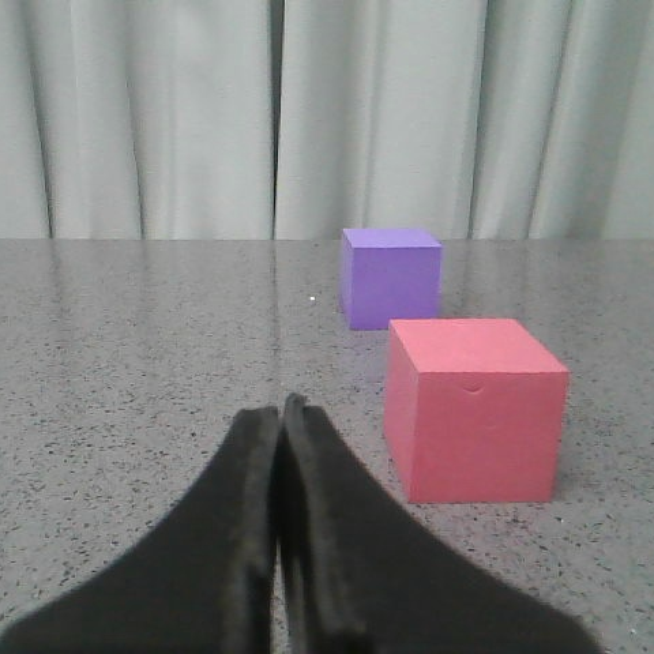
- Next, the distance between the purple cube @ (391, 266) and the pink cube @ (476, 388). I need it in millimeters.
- 198 millimeters
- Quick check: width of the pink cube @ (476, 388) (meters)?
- 0.081 meters
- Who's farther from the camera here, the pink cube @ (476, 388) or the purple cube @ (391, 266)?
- the purple cube
